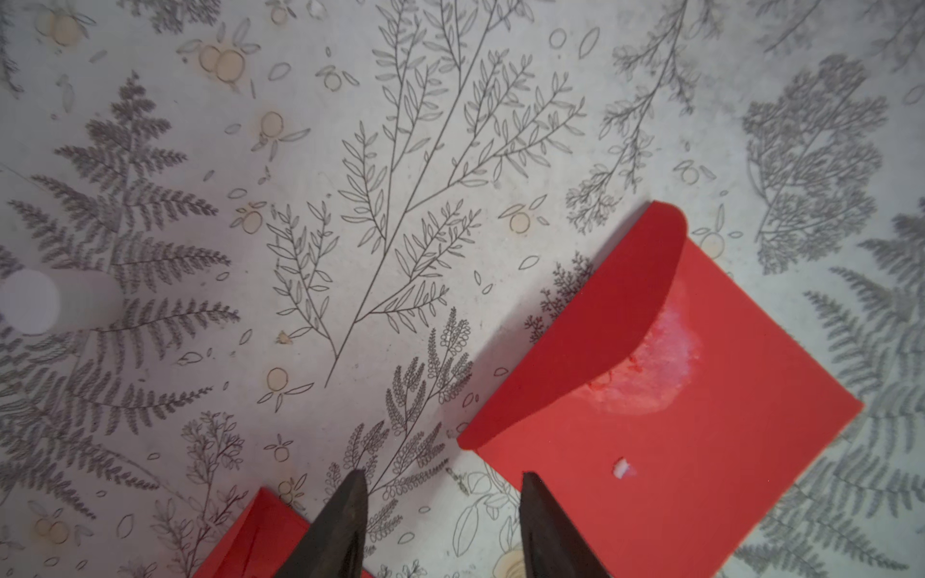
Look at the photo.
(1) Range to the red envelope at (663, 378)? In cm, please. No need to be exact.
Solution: 12 cm
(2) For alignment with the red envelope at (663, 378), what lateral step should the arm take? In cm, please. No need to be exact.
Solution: 8 cm to the right
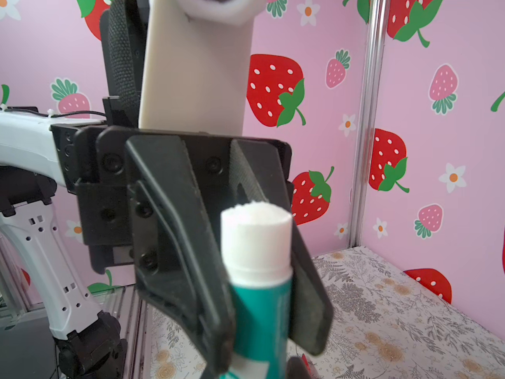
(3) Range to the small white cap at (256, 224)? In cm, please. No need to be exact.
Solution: 6 cm
